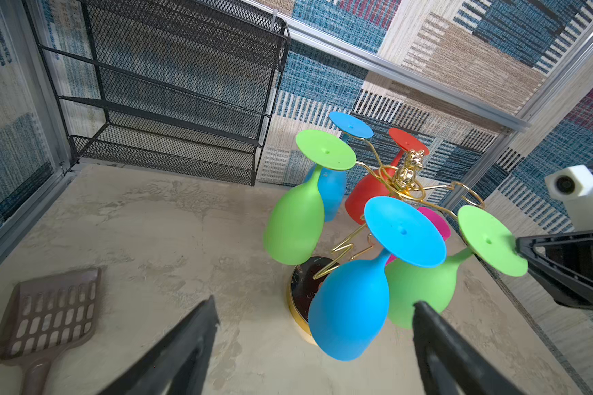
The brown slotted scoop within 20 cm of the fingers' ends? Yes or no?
no
